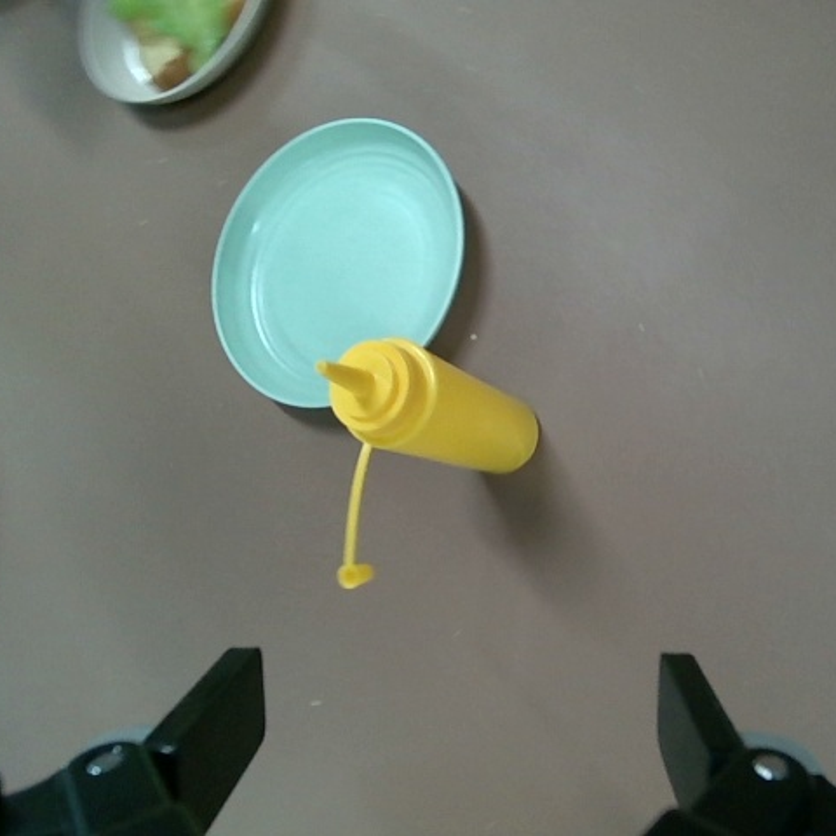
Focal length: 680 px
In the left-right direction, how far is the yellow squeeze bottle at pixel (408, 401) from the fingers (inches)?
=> Left: 1.1 inches
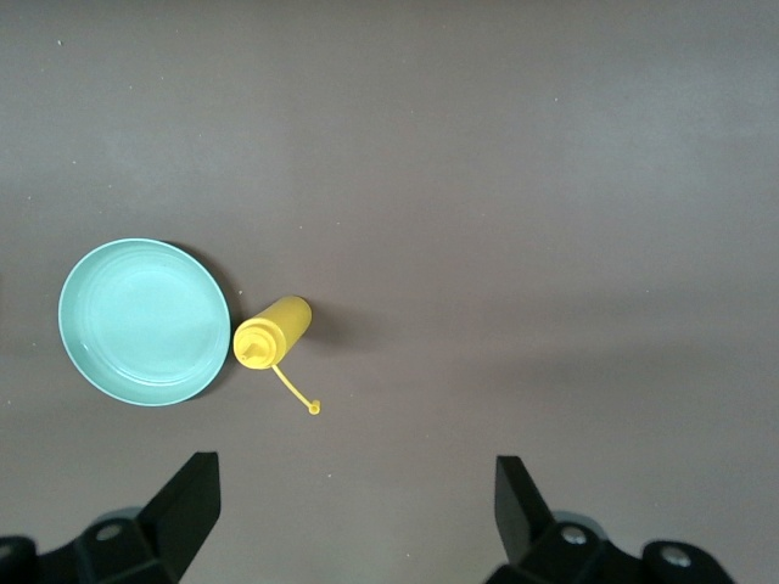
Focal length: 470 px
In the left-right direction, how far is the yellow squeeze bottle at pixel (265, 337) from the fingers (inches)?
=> Left: 3.8 inches
